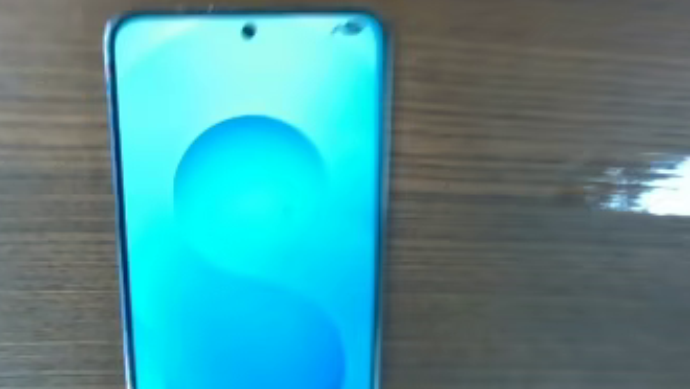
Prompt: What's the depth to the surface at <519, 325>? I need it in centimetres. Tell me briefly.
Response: The surface at <519, 325> sits 21.3 centimetres from the camera.

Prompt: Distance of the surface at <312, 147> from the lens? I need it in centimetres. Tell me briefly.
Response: The depth of the surface at <312, 147> is 18.0 centimetres.

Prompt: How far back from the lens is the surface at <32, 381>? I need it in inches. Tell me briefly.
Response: The range from the camera to the surface at <32, 381> is 7.1 inches.

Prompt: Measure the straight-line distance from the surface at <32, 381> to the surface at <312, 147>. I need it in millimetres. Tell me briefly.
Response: Going straight from the surface at <32, 381> to the surface at <312, 147> covers 104 millimetres.

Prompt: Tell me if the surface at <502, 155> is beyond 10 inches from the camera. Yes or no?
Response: no

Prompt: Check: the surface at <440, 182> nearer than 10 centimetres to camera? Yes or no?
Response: no

